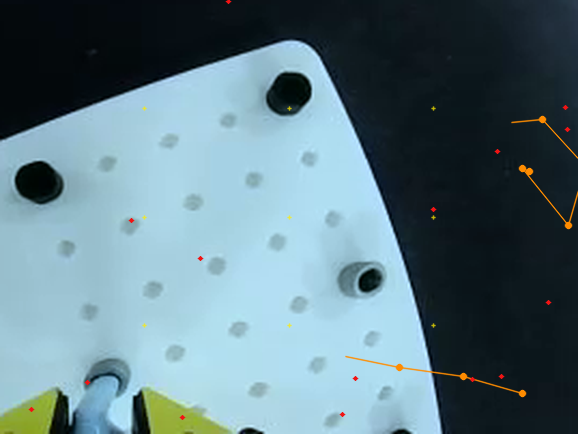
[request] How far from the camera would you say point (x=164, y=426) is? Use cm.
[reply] 8.4 centimetres
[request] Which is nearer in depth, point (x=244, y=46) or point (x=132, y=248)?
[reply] point (x=132, y=248)
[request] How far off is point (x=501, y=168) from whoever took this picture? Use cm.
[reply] 17.5 centimetres
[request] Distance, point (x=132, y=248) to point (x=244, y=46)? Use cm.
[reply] 7.8 centimetres
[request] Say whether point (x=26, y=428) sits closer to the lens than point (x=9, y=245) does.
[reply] yes
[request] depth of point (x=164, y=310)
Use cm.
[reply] 12.5 centimetres
